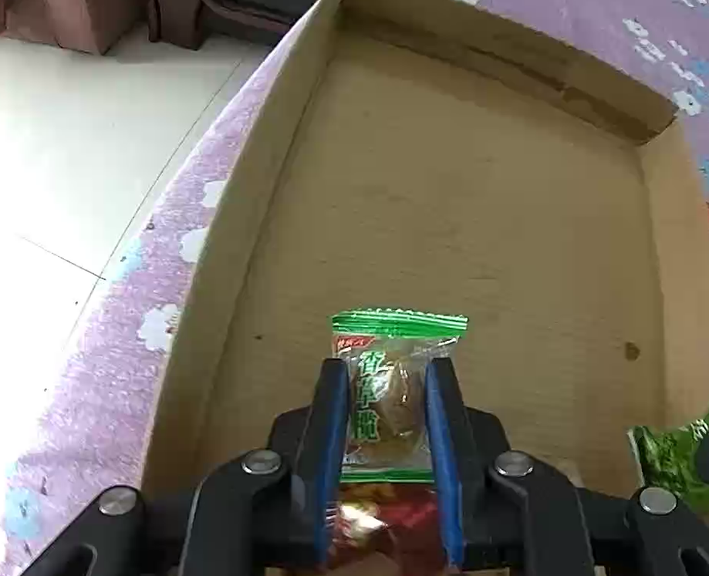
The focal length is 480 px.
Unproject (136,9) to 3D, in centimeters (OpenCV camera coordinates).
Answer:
(-63.5, -77.3, 107.6)

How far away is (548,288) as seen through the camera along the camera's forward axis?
0.611 ft

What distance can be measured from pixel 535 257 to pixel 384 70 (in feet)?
0.370

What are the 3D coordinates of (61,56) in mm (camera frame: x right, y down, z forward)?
(-887, -662, 1090)

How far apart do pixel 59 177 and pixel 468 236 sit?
1.126m

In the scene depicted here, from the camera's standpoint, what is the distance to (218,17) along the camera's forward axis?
1.042 metres

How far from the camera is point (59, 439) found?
0.136m

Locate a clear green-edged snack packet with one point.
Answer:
(394, 395)

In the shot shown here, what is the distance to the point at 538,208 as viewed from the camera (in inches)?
7.89

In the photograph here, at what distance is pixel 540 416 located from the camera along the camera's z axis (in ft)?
0.539

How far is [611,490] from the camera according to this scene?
0.521 feet

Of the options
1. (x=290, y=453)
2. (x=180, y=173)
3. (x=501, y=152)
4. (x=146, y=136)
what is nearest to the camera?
(x=290, y=453)

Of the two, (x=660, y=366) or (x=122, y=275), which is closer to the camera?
(x=122, y=275)

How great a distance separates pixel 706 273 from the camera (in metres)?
0.177

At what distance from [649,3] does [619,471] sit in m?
0.427

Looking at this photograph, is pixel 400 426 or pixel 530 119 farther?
pixel 530 119

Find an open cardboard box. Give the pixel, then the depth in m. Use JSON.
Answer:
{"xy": [466, 226], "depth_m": 0.188}

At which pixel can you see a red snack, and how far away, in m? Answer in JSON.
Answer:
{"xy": [381, 534], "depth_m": 0.110}

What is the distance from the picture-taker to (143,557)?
0.216 feet

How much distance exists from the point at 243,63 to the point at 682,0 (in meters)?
1.085
